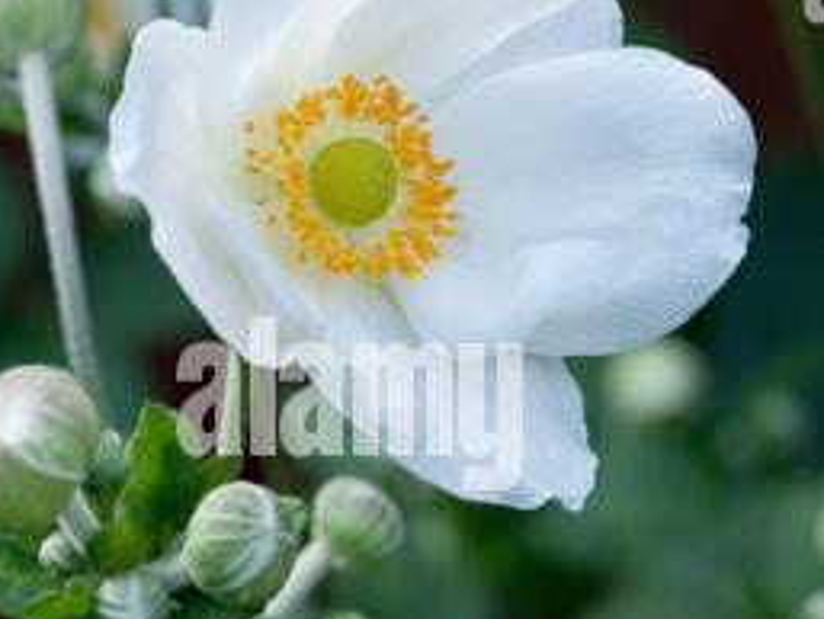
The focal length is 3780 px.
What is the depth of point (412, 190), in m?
0.38
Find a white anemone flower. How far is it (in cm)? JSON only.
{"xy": [437, 145], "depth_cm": 37.9}
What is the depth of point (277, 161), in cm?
37.5
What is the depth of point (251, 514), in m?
0.35
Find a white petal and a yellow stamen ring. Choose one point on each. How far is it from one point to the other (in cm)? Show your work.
White petal: at (588, 203), depth: about 37.0 cm
Yellow stamen ring: at (357, 181), depth: about 38.0 cm
Difference in the image plane: about 2.3 cm
Depth difference = 38.0 - 37.0 = 1.0 cm
Distance = sqrt(difference in the image plane^2 + depth difference^2) = sqrt(2.3^2 + 1.0^2) = 2.5 cm
